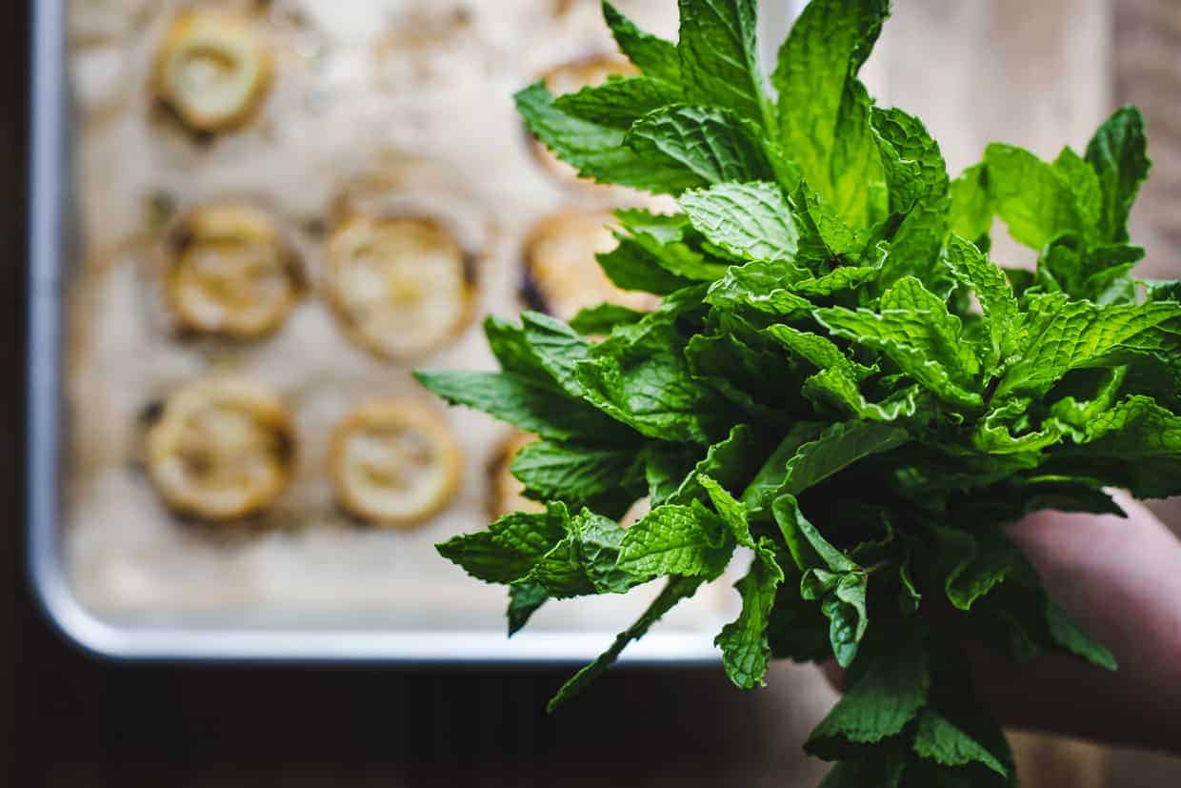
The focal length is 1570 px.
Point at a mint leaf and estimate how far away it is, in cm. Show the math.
Position in the image: (523, 405)
Endpoints: (414, 373), (625, 436)
Apparent span = sqrt((625 - 414)^2 + (436 - 373)^2) = 220 px
Actual span ≈ 4.9 cm
Distance = focal length * actual span / apparent span = 1570 * 4.9 / 220 = 35.0 cm
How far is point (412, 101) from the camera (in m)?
0.60
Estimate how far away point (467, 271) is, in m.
0.60
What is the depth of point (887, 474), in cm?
33.3
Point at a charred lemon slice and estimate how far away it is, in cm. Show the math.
Position in the image: (221, 449)
Endpoints: (148, 467), (294, 433)
Apparent span = sqrt((294 - 148)^2 + (467 - 433)^2) = 150 px
Actual span ≈ 5.7 cm
Distance = focal length * actual span / apparent span = 1570 * 5.7 / 150 = 59.7 cm
